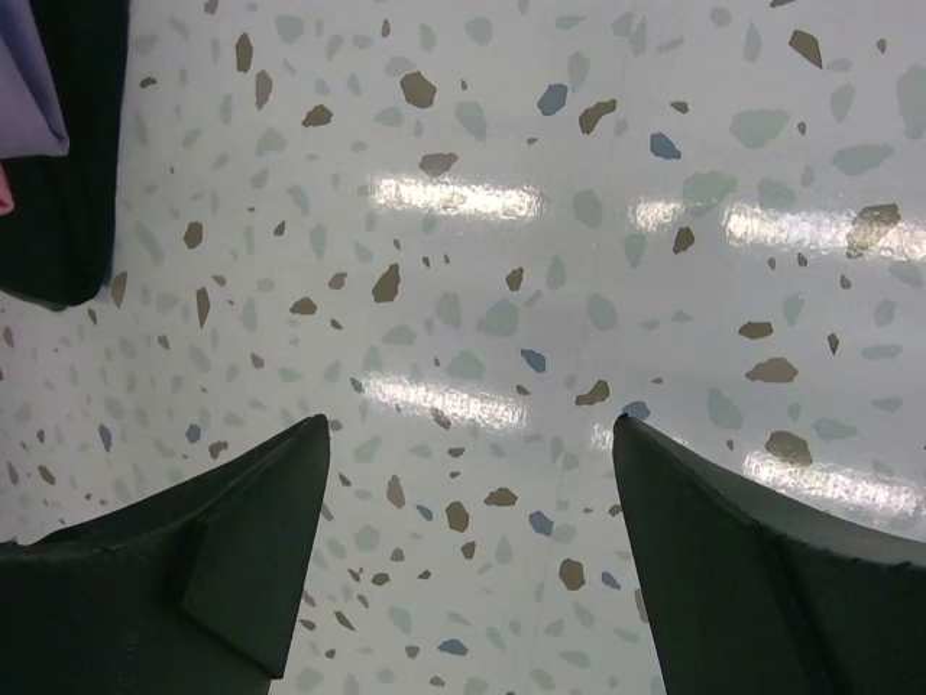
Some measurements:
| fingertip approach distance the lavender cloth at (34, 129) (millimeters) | 209 |
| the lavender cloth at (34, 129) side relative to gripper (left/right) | left |
